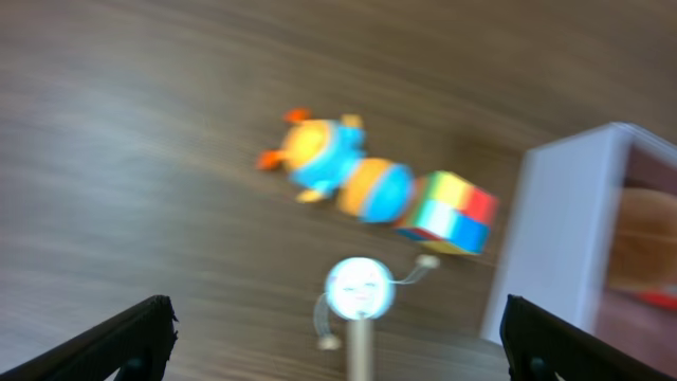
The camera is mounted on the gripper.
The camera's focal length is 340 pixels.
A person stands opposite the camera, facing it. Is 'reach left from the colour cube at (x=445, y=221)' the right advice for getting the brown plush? yes
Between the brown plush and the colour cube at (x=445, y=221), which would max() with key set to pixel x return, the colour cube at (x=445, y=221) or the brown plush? the brown plush
